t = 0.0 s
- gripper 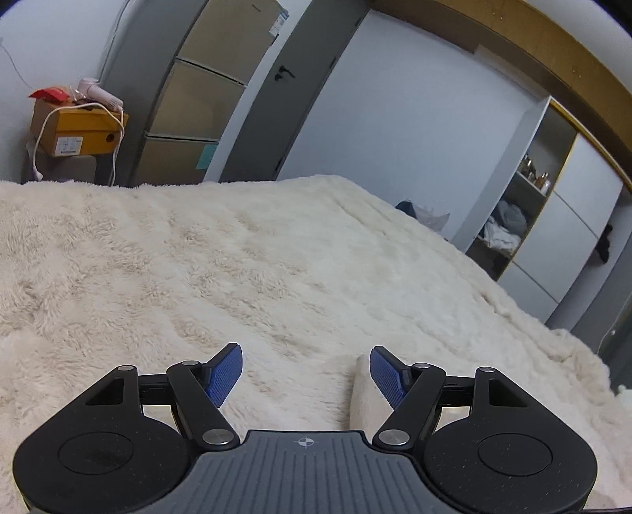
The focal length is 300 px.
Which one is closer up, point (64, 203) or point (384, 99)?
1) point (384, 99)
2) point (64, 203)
2
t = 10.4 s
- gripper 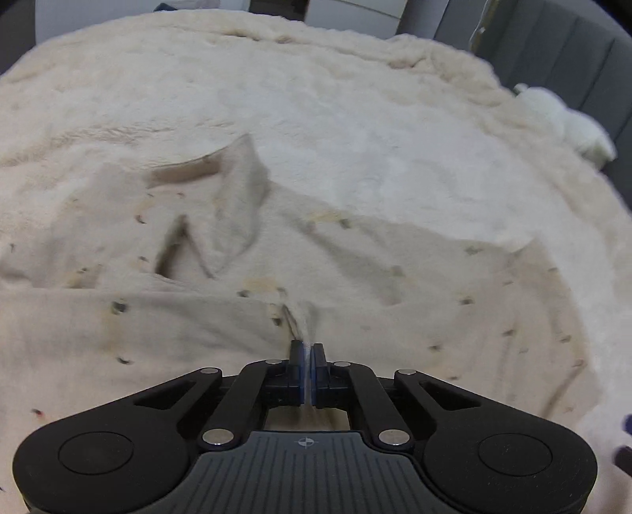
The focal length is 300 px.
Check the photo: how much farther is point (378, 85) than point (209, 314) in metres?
0.4 m
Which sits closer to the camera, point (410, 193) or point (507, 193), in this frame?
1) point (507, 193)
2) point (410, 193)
2
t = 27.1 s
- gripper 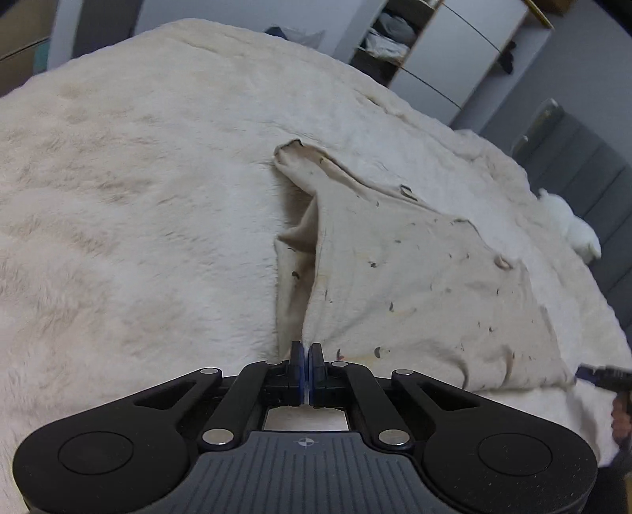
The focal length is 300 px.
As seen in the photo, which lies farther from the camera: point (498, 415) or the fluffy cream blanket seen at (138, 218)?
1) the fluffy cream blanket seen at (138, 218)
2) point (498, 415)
1
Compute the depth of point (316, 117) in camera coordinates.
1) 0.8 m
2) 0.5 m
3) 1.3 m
2
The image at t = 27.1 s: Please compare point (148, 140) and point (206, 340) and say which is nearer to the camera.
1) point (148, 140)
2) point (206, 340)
2
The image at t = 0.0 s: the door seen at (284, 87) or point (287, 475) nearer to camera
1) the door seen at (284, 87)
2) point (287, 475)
2
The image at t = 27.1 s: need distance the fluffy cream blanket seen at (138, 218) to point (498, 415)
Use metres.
0.2 m
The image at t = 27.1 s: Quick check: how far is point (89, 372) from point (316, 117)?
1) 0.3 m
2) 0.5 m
2
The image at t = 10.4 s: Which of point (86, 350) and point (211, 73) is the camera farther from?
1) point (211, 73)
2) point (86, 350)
1
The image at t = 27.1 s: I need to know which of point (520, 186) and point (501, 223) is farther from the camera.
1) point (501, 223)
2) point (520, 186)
2
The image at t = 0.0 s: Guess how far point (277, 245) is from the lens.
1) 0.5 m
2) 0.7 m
1
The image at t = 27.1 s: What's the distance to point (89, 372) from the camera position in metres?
0.1 m
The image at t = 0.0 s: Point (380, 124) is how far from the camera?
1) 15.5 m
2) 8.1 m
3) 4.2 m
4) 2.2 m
4
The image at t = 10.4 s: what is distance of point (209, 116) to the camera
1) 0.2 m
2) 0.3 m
2
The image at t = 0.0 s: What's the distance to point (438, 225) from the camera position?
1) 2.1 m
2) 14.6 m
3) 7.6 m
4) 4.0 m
1
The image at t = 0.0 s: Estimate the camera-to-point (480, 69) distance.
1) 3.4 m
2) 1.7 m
2
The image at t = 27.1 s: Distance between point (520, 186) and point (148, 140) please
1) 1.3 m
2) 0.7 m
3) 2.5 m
1
